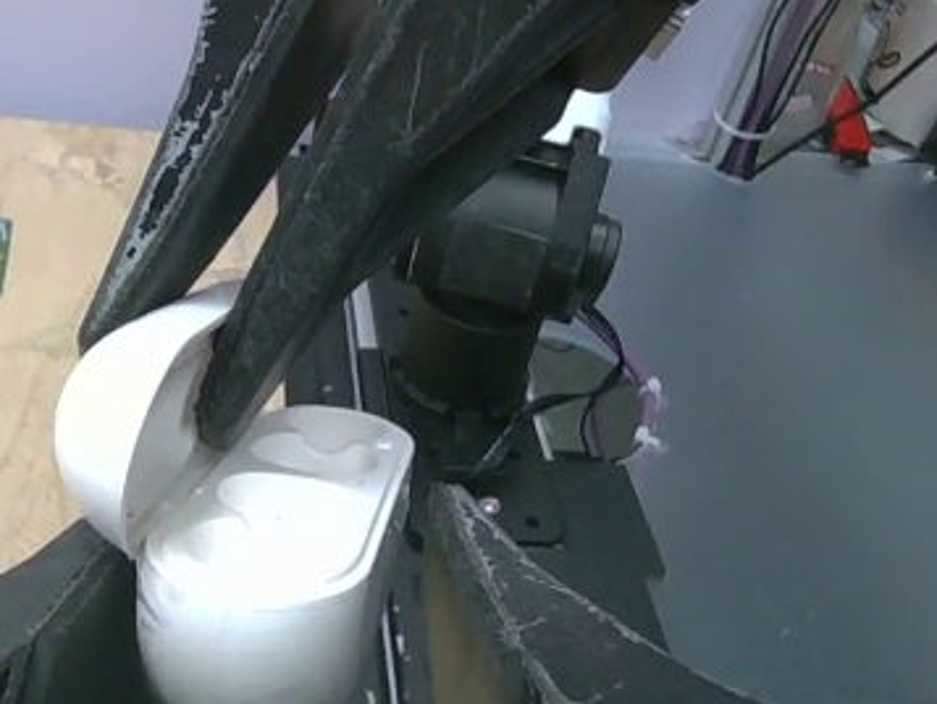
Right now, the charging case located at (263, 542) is 1.6 inches from the gripper tips.
